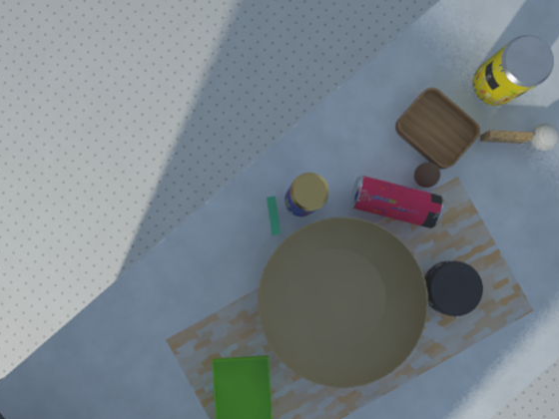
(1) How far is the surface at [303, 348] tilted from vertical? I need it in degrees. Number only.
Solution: 54
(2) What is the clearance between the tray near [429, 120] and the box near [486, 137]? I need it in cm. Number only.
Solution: 0.7
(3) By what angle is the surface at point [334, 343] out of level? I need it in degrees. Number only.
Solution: 2
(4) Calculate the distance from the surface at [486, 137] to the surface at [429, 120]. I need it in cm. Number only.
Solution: 9.0
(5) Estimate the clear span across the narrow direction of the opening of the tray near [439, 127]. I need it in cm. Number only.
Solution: 8.2
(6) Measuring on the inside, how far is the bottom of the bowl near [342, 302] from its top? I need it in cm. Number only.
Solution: 5.9
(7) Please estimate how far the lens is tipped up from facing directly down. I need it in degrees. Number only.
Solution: 5
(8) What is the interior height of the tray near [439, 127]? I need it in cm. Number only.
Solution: 1.5
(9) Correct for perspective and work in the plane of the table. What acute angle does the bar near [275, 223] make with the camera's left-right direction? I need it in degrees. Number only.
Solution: 82
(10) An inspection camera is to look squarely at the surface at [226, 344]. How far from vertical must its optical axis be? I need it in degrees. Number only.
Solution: 0
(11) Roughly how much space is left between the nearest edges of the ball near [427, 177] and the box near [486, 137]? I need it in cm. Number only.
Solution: 8.7
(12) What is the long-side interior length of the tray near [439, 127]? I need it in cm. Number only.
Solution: 10.5
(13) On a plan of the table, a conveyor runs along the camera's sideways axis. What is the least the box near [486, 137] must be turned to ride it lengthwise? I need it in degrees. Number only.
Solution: 3
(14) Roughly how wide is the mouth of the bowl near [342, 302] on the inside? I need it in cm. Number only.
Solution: 24.8
